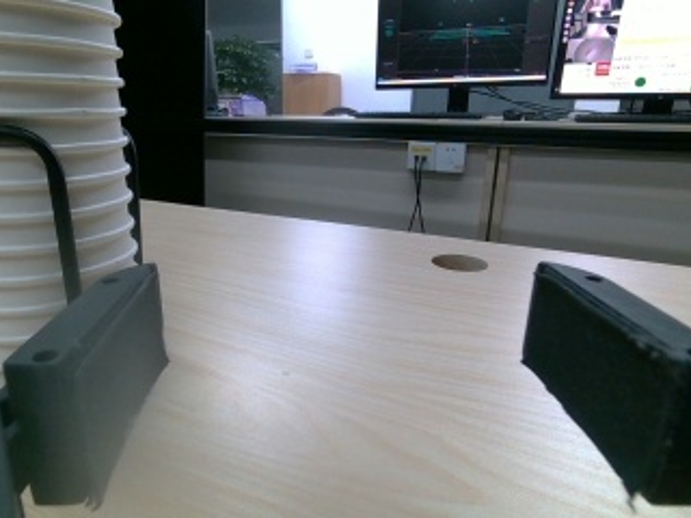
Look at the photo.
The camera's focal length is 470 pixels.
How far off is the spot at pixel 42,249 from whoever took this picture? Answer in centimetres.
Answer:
18.3 centimetres.
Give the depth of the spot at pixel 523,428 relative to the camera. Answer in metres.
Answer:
0.212 metres.
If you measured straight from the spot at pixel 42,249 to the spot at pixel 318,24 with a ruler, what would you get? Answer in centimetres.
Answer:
472.8 centimetres.
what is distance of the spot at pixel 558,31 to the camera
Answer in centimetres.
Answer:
148.3 centimetres.
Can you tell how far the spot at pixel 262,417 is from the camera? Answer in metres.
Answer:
0.211 metres.
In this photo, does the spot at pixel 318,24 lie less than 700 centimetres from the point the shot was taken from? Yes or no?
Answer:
Yes.
